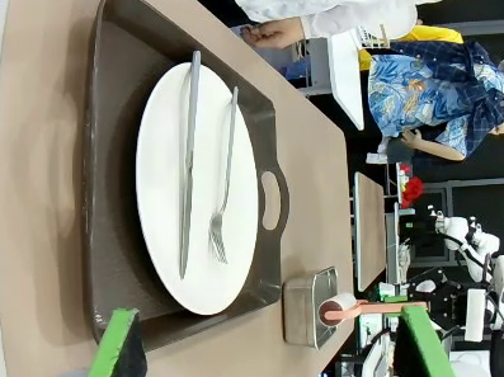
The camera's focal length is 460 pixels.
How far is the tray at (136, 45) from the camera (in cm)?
43.3
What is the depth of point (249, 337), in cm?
59.6
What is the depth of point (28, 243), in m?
0.273
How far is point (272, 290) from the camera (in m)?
0.627
